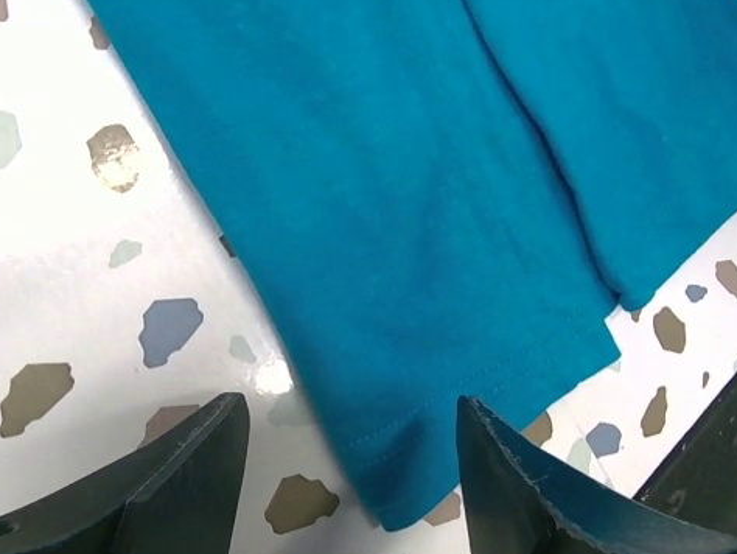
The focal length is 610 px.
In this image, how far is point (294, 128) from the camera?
0.162 meters

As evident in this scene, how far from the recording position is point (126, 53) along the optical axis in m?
0.146

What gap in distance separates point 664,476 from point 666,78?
14.5cm

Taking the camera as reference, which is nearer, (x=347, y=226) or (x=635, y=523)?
(x=635, y=523)

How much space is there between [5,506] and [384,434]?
9.0 cm

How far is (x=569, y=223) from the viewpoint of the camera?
0.197 meters

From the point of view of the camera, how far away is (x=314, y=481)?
6.18 inches

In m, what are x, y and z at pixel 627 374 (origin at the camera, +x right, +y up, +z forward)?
(0.090, -0.034, 0.206)

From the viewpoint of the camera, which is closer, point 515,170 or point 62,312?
point 62,312

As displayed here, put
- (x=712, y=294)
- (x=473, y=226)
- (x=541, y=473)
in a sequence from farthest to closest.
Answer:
(x=712, y=294)
(x=473, y=226)
(x=541, y=473)

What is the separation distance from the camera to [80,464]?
135mm

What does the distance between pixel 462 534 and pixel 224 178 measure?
12.0 cm

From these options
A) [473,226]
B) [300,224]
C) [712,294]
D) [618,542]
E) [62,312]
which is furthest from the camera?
[712,294]

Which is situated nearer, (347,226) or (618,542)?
(618,542)

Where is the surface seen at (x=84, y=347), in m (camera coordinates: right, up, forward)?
(-0.065, -0.016, 0.138)

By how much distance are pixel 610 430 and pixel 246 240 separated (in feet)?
0.448

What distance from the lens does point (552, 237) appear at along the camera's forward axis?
0.193 meters

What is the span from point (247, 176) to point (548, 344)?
0.103m

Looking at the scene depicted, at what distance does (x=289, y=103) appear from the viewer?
16.2 centimetres

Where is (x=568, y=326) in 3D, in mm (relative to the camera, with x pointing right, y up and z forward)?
(64, -16, 191)

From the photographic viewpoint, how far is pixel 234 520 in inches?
5.27

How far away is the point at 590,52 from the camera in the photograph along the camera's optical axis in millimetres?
209

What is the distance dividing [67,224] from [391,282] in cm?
8.1
